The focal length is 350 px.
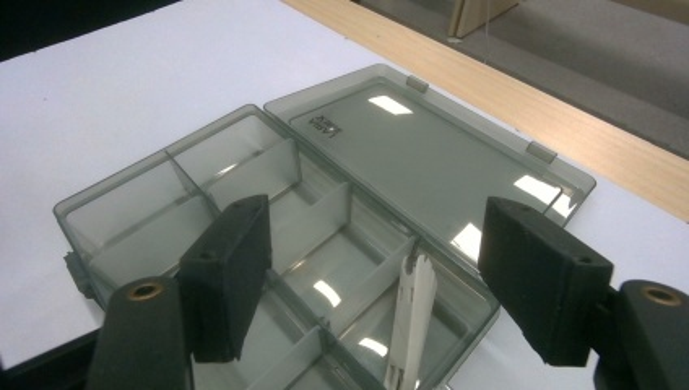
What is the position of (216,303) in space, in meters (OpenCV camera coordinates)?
(-0.024, 0.021, 0.068)

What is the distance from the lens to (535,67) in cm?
149.3

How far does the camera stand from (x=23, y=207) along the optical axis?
23.6 cm

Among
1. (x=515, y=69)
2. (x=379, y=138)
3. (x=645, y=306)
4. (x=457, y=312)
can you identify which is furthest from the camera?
(x=515, y=69)

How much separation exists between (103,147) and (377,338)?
9.78 inches

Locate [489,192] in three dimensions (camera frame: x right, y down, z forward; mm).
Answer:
(100, -1, 242)

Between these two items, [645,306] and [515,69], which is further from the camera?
[515,69]

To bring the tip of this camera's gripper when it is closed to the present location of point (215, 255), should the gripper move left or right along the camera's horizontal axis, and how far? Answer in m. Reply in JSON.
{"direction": "left", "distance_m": 0.034}

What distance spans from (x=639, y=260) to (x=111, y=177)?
1.040 feet

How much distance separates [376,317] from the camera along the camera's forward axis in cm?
19.0

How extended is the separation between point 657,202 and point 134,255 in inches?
14.05

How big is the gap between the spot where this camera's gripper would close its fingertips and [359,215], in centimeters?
10.5

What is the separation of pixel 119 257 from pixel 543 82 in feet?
5.38

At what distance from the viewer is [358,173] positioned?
0.824 ft

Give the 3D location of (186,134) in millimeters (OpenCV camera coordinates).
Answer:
(-126, -49, 282)

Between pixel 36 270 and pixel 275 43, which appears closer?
pixel 36 270

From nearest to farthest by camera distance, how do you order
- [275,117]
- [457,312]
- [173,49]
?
[457,312]
[275,117]
[173,49]

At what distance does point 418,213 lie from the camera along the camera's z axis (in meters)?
0.23

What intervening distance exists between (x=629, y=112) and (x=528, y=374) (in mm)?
1569

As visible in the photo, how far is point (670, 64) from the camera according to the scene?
151.6 cm

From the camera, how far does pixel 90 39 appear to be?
36.3 centimetres

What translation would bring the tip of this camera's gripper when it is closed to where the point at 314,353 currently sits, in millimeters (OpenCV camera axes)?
(-23, 68, 54)

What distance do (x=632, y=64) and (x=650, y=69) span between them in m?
0.07

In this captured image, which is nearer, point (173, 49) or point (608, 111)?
point (173, 49)

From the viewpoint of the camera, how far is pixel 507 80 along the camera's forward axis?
362mm

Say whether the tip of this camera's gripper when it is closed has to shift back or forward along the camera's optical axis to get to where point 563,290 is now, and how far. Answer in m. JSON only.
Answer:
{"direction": "back", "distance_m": 0.042}

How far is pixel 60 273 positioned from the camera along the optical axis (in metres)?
0.21
